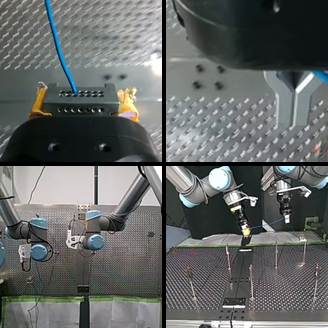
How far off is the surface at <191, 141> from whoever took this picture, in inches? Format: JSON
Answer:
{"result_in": 18.8}
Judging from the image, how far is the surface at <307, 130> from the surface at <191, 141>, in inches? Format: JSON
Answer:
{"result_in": 5.8}
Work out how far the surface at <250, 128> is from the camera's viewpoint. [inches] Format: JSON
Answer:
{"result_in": 19.1}
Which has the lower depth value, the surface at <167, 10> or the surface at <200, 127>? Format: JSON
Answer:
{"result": "surface at <200, 127>"}
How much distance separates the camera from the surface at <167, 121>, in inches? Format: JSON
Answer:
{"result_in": 19.6}
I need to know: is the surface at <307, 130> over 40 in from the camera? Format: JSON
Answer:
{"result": false}
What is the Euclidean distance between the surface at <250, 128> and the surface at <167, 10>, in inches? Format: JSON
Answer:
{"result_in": 10.2}
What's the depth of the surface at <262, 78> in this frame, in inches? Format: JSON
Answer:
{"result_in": 21.0}
